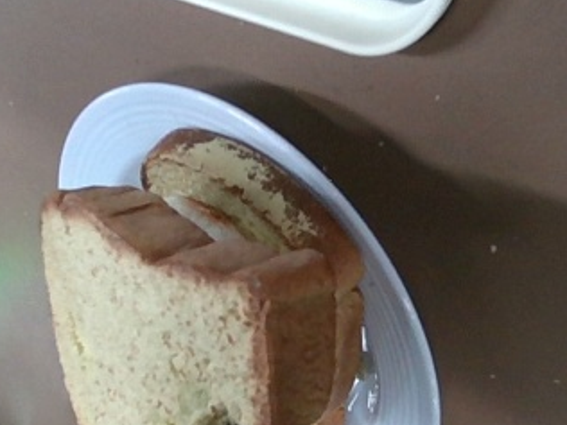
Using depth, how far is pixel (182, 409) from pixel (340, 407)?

4.9 inches

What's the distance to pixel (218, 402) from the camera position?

6.0 inches

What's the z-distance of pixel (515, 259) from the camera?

9.3 inches

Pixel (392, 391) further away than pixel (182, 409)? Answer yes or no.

Yes

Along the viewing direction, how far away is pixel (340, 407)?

10.9 inches

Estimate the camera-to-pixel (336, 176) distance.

10.8 inches

